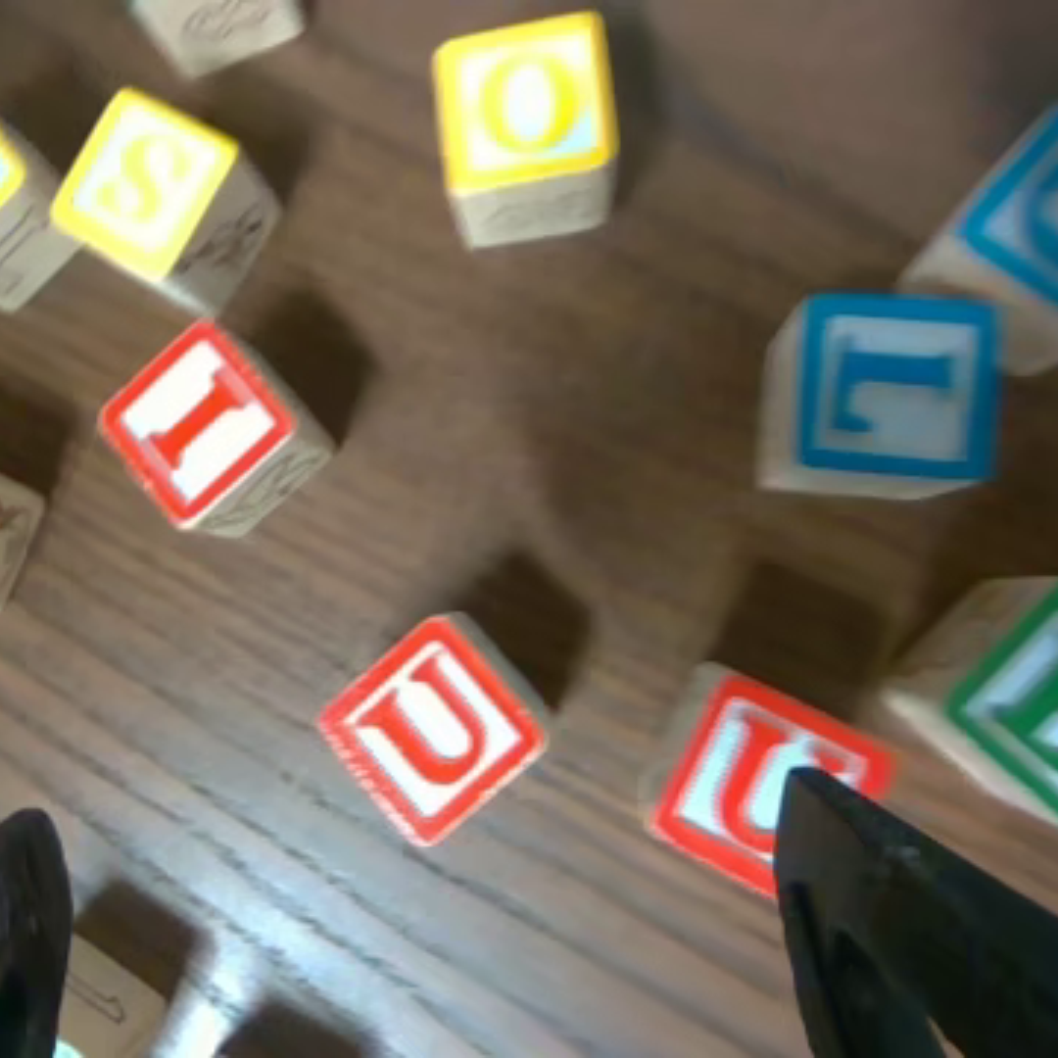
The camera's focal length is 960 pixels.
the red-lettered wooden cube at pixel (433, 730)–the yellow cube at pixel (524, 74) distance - 0.12 meters
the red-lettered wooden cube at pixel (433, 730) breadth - 0.03 meters
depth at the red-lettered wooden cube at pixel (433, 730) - 0.17 meters
